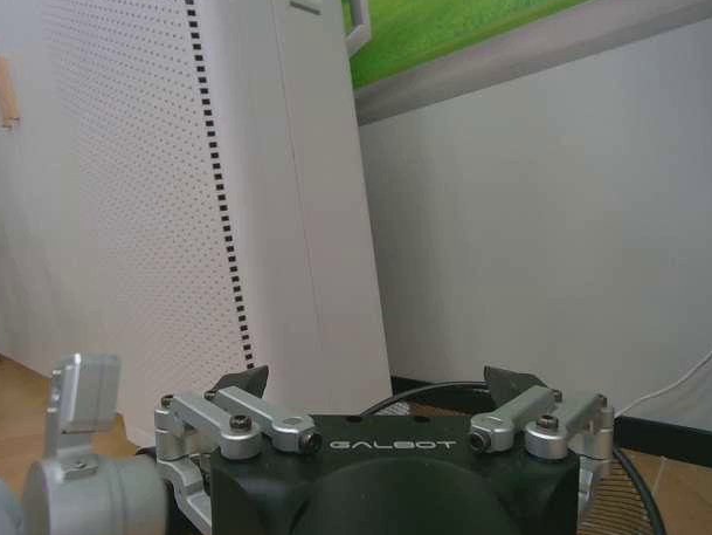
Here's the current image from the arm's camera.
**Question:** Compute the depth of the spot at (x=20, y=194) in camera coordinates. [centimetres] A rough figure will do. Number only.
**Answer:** 136

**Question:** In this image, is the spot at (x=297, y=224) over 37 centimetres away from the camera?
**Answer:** Yes

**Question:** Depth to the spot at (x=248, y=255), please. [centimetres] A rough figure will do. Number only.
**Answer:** 63

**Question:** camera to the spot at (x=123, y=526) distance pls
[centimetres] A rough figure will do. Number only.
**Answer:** 23

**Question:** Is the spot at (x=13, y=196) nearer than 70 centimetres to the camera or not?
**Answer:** No

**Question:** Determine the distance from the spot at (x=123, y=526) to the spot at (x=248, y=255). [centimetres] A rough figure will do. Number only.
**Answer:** 43

